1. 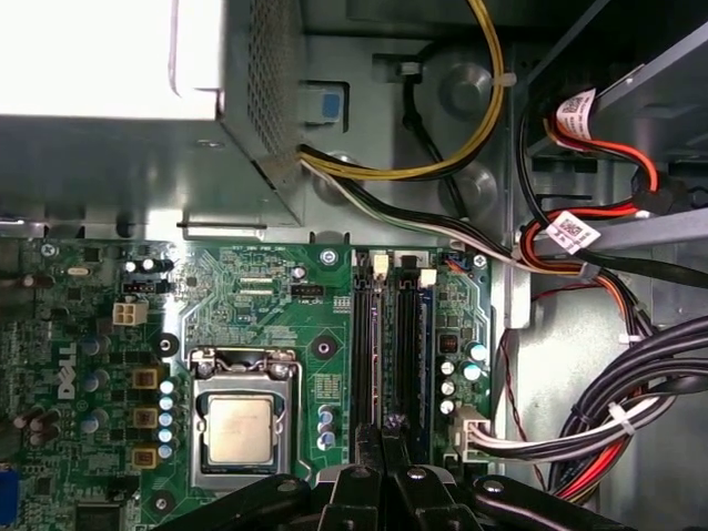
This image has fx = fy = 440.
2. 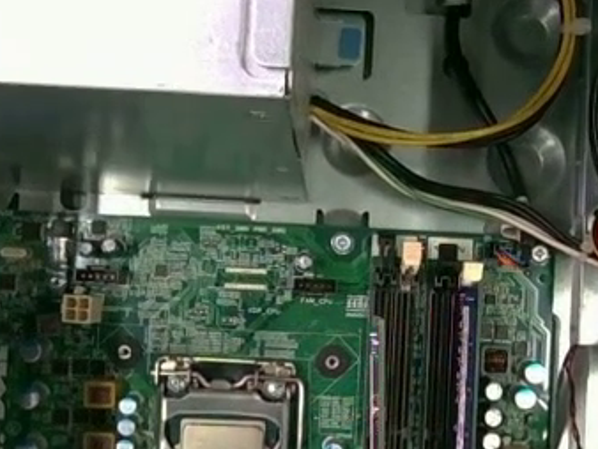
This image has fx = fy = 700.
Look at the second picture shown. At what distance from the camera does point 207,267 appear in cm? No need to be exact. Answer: 26 centimeters
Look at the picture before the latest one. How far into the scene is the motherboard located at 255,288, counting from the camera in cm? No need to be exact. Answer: 21 centimeters
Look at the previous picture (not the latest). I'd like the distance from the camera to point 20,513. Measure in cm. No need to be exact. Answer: 20 centimeters
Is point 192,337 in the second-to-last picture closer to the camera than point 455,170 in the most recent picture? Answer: yes
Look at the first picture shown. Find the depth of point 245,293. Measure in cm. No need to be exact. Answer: 21 centimeters
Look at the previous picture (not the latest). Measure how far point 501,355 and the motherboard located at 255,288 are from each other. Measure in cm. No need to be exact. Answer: 13 centimeters
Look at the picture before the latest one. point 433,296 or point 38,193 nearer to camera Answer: point 38,193
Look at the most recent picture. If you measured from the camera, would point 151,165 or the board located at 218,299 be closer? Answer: point 151,165
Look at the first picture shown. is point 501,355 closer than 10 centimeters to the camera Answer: no
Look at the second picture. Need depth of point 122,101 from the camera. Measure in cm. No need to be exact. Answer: 13 centimeters
